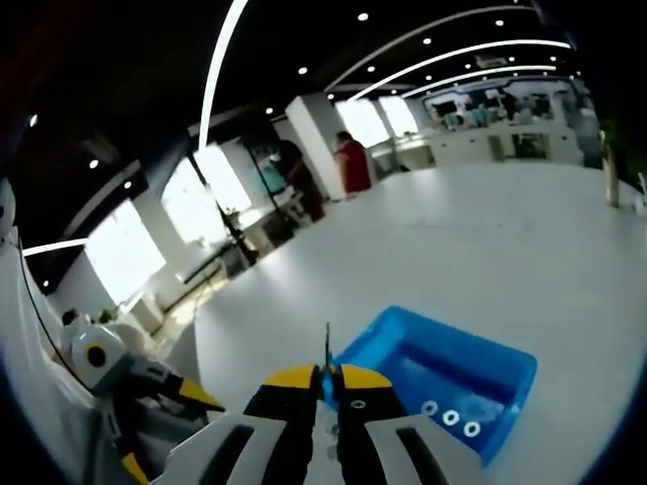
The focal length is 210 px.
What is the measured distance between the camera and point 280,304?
17.34 inches

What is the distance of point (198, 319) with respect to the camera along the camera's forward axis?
0.556 meters

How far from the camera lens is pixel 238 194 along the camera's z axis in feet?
12.291

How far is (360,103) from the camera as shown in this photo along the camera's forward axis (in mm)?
4120

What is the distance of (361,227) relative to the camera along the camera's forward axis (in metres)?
0.613

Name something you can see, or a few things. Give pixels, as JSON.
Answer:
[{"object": "tweezers", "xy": [326, 351]}, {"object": "blue container", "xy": [504, 369]}]

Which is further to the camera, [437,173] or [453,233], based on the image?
[437,173]

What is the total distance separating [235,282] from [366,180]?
4.455 ft

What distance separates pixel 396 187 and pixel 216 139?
4.070m

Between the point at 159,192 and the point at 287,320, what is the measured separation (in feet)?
3.088

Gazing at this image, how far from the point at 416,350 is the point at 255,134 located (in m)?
1.873

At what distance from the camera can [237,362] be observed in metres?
0.326

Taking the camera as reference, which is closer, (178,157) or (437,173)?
(178,157)

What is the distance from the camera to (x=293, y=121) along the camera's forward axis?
3.609 metres

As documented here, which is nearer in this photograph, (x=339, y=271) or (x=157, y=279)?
(x=339, y=271)

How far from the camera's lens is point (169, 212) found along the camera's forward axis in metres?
3.110

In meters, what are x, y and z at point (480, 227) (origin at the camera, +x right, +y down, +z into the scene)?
(0.310, -0.064, 0.346)

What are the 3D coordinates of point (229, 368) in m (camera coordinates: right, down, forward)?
(-0.170, 0.193, 0.318)
